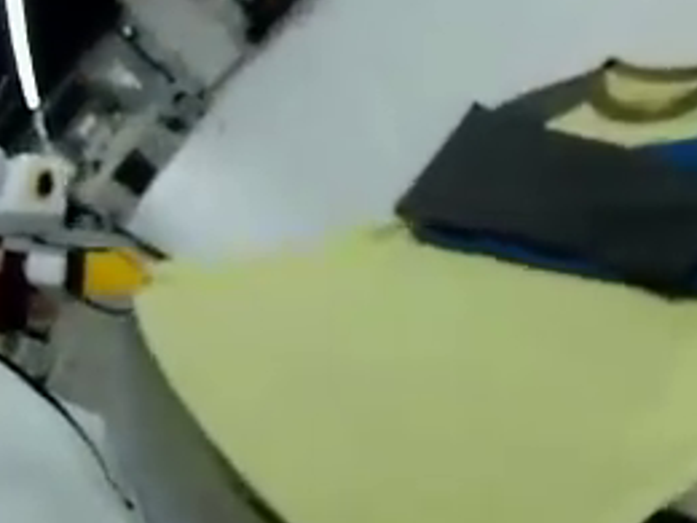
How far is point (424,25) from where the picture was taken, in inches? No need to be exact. Close to 35 inches.
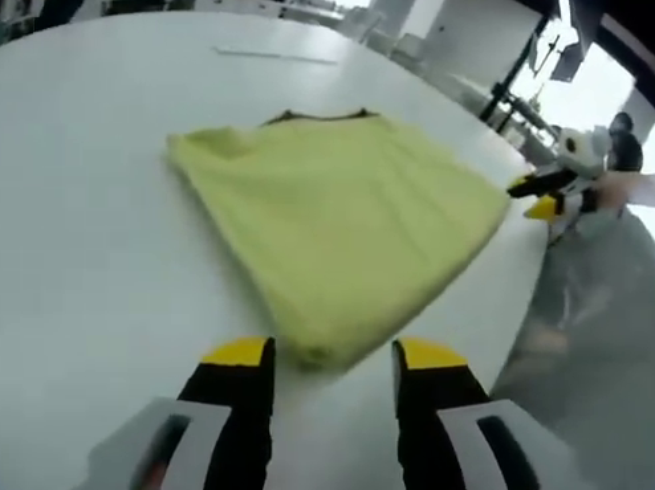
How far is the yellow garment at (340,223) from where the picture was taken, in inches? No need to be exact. Close to 7 inches.
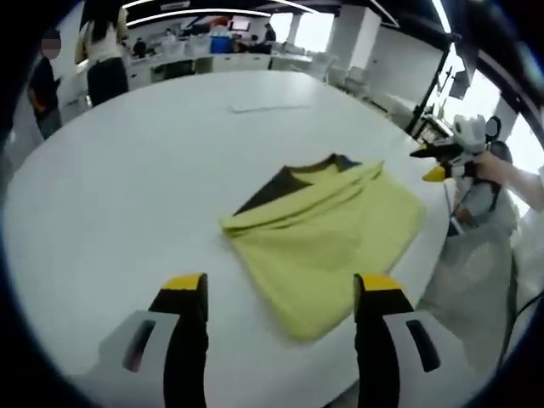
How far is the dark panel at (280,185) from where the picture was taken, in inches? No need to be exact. Close to 11 inches.
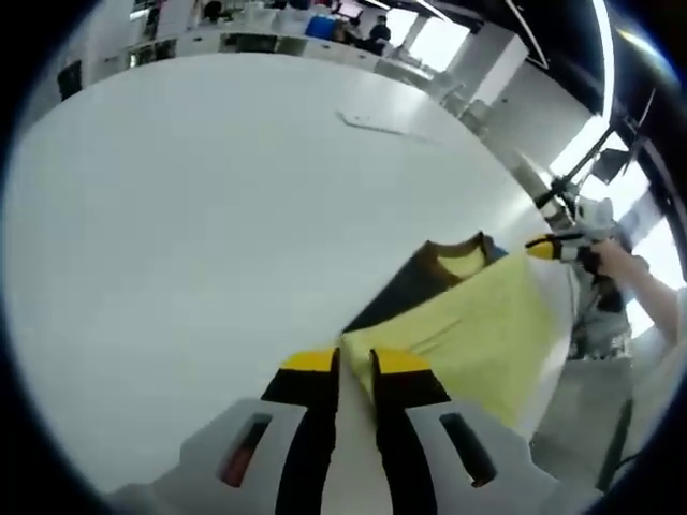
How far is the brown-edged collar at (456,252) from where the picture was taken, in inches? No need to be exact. Close to 10 inches.
